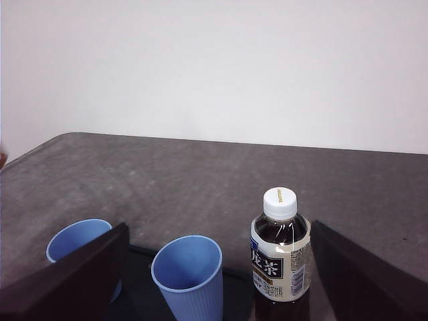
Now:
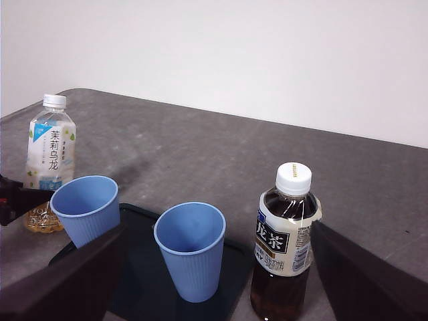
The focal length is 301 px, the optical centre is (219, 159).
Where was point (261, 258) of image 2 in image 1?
[260, 286]
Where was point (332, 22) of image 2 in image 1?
[304, 45]
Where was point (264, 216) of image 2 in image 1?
[256, 243]
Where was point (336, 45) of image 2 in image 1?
[311, 66]
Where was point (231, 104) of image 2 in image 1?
[219, 132]
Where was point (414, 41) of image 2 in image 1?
[384, 54]
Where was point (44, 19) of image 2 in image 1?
[30, 71]
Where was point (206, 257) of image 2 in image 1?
[206, 291]
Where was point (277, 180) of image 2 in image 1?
[264, 207]
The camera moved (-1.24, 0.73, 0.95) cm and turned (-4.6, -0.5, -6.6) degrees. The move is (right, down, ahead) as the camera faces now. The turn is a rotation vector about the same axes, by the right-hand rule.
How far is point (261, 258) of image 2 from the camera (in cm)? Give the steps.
Match in image 1: (260, 286)
Lens distortion: small
With the camera's turn undone = (260, 286) rotated by (4.6, 0.5, 6.6) degrees = (248, 262)
Parallax in x = 248 − 261 = -13 px
Pixels from centre = 248 − 219 = 29 px
Depth = (focal length × move right − pixels from centre × move ahead) ÷ parallax = (301 × (-1.24) − 29 × 0.95) ÷ (-13) = (-373.24 − 27.55) ÷ (-13) = -400.79 ÷ (-13) = 30.8 cm
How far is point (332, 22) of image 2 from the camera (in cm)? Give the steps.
Match in image 1: (304, 45)
Lens distortion: small
With the camera's turn undone = (304, 45) rotated by (4.6, 0.5, 6.6) degrees = (324, 27)
Parallax in x = 324 − 332 = -8 px, too small to triangulate
Estimated depth ≈ 61.5 cm
